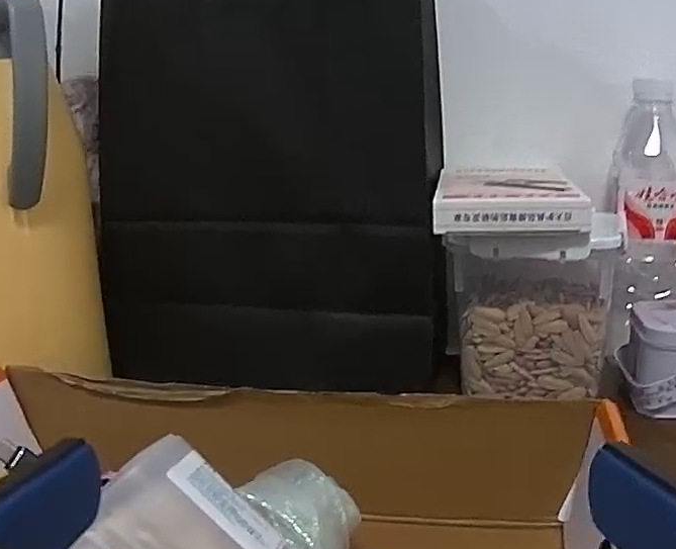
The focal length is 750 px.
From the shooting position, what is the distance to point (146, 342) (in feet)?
1.811

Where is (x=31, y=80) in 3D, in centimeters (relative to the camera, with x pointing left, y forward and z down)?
(17.3, 39.0, -10.9)

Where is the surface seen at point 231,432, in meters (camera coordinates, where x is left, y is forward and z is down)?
(0.054, 0.378, 0.081)

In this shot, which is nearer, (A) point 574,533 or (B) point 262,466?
(A) point 574,533

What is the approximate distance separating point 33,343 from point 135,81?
205 millimetres

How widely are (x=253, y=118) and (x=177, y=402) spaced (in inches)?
8.32

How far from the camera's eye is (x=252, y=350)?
1.753 ft

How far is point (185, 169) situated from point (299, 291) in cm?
11.8

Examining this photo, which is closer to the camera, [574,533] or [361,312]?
[574,533]

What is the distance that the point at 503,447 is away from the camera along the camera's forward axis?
349mm

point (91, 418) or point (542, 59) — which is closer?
point (91, 418)

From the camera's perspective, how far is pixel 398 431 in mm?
358

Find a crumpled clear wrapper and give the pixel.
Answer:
[301, 511]

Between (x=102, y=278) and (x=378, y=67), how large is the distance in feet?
0.846

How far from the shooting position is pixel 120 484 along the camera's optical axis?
0.211 meters

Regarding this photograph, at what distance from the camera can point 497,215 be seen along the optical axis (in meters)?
0.445

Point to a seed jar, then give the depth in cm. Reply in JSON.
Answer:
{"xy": [534, 318], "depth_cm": 48.4}

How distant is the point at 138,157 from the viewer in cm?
53.0

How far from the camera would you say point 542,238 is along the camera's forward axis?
45.3cm
